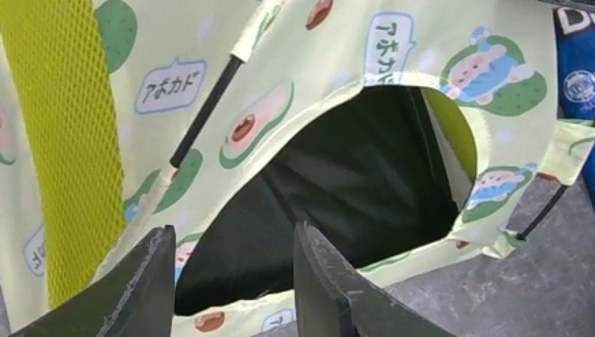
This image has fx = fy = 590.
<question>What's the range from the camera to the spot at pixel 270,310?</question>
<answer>36.4 centimetres</answer>
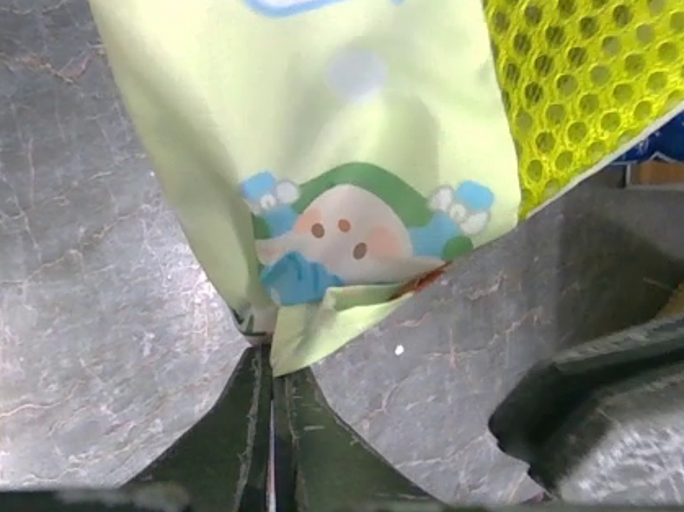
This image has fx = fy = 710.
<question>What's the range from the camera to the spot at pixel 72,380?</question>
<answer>28.0 centimetres</answer>
